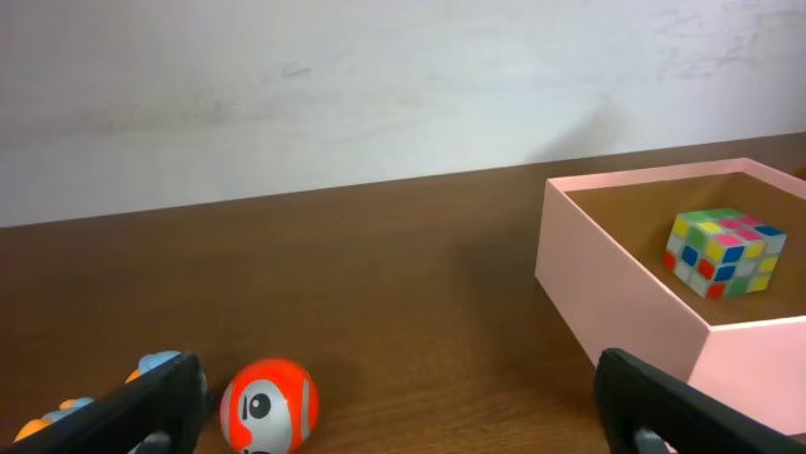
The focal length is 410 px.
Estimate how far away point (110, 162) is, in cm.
56.2
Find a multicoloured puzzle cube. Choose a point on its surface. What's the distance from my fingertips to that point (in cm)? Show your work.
Where the fingertips would meet: pixel (401, 373), depth ~ 9.5 cm
Multicoloured puzzle cube: pixel (723, 246), depth ~ 31.8 cm
Forward = object depth - fingertip depth = 31.8 - 9.5 = 22.3 cm
Right of the fingertips ~ 25.1 cm
Down from the fingertips ~ -1.9 cm
Straight-line distance = sqrt(forward**2 + right**2 + down**2) = sqrt(22.3**2 + 25.1**2 + (-1.9)**2) = 33.6 cm
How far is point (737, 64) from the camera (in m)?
0.634
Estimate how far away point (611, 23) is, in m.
0.577
